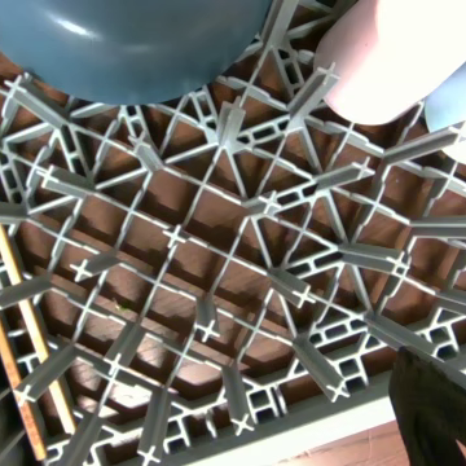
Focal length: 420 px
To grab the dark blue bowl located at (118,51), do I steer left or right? left
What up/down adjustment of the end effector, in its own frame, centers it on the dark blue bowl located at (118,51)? up by 6.6 centimeters
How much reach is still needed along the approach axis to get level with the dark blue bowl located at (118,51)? 16.9 centimeters
